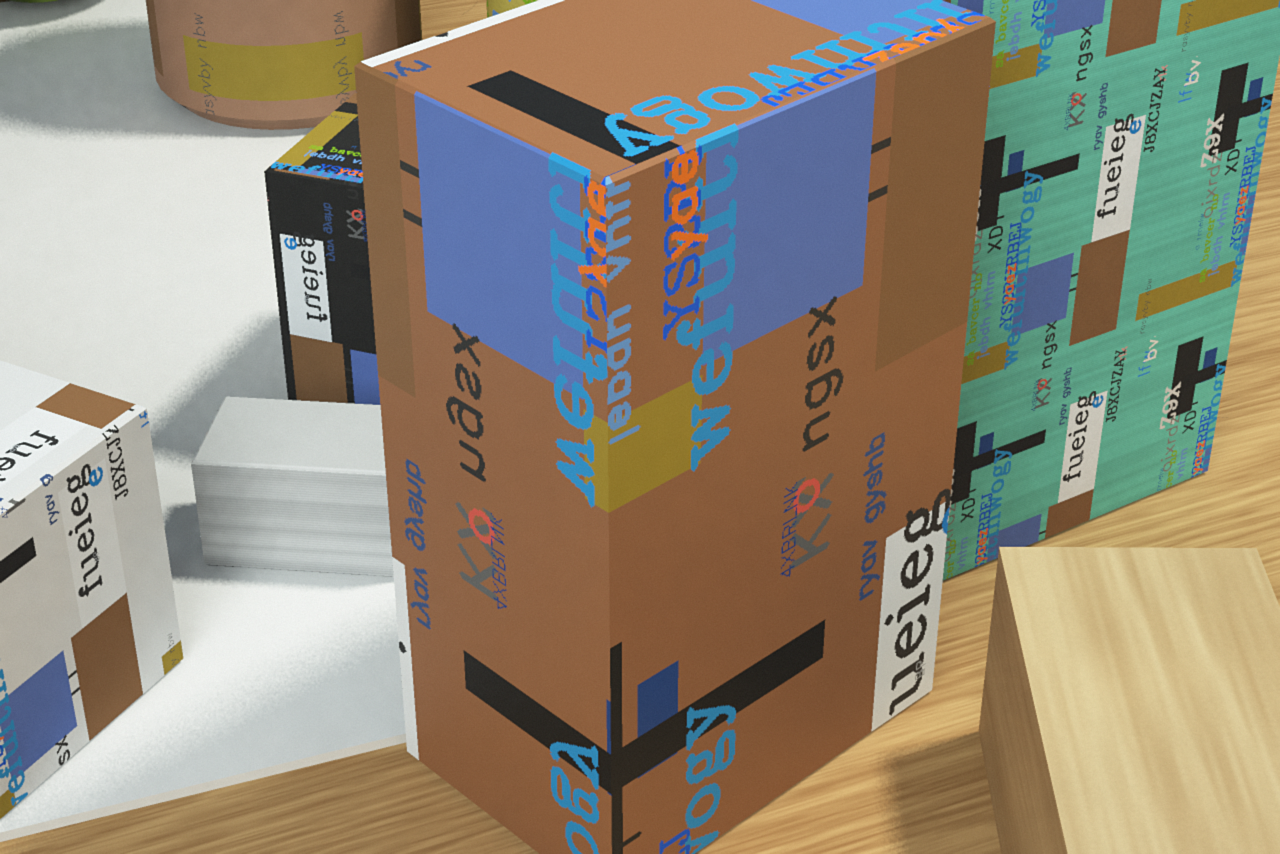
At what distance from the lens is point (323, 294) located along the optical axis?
0.506 meters

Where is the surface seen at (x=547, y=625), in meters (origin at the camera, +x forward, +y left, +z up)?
(0.377, 0.016, -0.035)

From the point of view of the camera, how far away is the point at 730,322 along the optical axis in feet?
1.154

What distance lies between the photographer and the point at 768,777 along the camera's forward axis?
41.9 cm

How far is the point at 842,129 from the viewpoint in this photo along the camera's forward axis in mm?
352

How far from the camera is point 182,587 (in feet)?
1.571

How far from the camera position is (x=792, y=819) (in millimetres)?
420

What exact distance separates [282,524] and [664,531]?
0.142 m

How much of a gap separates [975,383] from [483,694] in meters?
0.130

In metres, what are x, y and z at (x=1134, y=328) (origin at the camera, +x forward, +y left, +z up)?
(0.479, -0.111, 0.022)

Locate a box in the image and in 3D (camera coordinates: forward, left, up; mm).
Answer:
(668, 393), at (348, -5, 5)

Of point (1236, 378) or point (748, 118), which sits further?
point (1236, 378)

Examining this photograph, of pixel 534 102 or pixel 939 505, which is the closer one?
pixel 534 102

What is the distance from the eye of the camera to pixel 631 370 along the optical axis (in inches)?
13.34

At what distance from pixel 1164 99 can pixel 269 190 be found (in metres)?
0.202

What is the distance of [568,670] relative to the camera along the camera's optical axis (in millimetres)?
377

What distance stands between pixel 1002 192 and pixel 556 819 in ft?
0.505

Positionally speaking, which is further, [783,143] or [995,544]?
[995,544]
